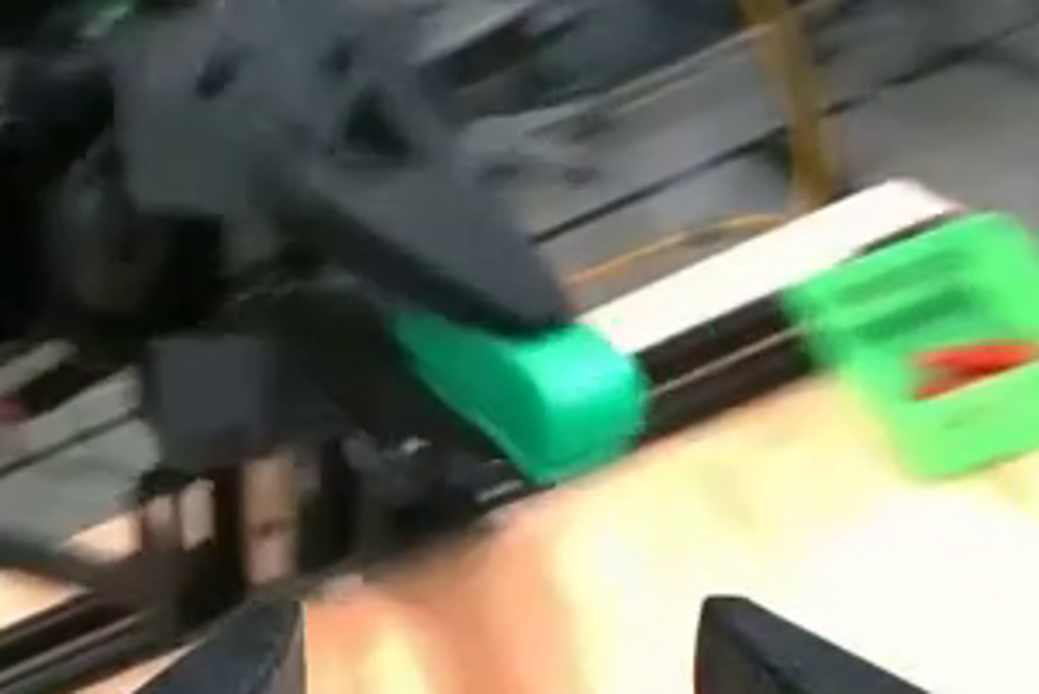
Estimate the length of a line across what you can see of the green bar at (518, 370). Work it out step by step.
Real size ≈ 1.9 cm
Edge pixels: (469, 424), (561, 325)
Size in the image = √((561 - 469)² + (424 - 325)²) = 135 px
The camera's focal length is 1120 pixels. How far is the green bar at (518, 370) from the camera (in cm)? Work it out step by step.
Depth = focal length · real size / size in the image = 1120 · 1.9 / 135 = 15.8 cm
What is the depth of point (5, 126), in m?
0.198
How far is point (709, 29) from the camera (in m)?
3.749
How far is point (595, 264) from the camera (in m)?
2.854
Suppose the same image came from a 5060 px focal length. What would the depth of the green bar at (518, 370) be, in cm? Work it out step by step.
Depth = focal length · real size / size in the image = 5060 · 1.9 / 135 = 71.2 cm
